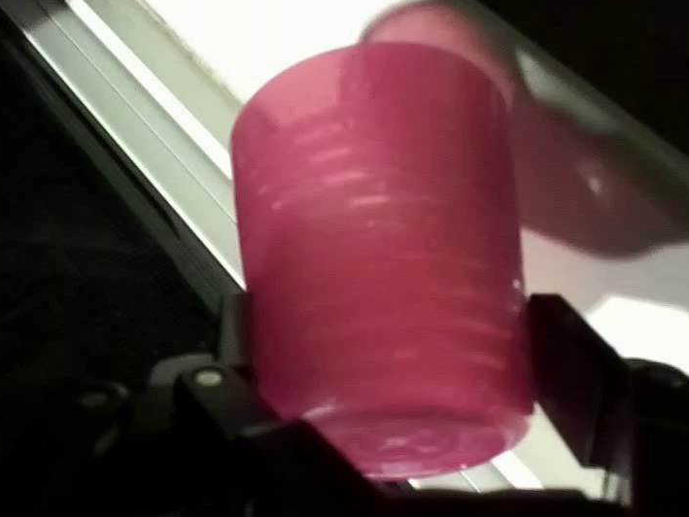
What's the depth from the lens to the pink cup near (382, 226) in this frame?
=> roughly 0.145 meters
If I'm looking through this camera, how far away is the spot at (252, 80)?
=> roughly 0.287 meters
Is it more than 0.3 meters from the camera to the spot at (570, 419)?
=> no
